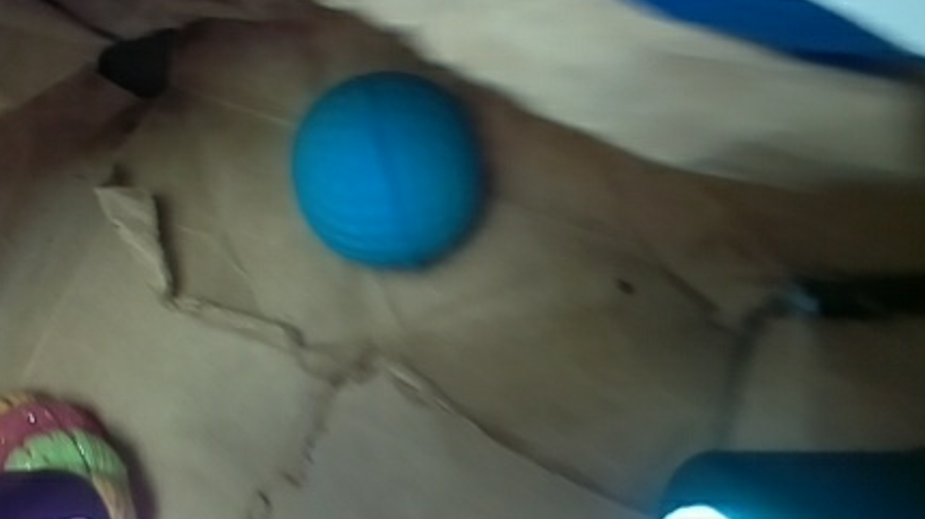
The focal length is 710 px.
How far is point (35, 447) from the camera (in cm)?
14.1
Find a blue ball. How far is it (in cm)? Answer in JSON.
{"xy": [385, 153], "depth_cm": 13.5}
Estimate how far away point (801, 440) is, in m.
0.143
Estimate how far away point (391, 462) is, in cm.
15.3
